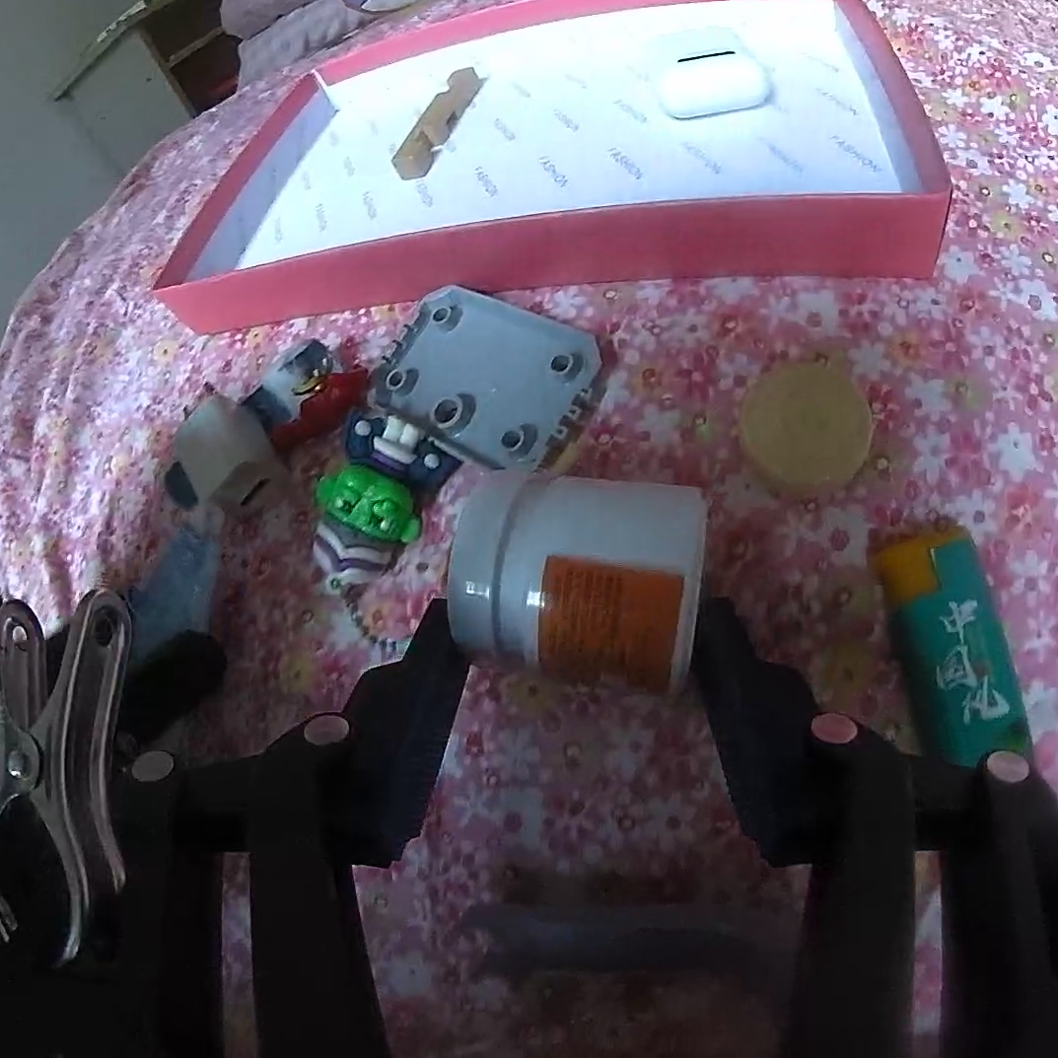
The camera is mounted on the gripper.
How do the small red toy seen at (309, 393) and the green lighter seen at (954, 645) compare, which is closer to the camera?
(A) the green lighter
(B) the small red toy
(A) the green lighter
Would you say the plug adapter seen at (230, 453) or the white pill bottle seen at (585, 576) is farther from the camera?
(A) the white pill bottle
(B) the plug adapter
(B) the plug adapter
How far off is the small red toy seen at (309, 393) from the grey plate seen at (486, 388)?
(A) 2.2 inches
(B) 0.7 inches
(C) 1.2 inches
(A) 2.2 inches
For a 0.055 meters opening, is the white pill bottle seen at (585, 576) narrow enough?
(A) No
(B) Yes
(B) Yes
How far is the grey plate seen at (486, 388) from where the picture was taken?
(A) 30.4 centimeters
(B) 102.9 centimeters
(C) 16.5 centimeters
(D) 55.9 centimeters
(C) 16.5 centimeters
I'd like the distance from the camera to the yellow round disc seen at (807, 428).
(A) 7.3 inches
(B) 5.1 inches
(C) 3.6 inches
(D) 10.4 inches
(B) 5.1 inches
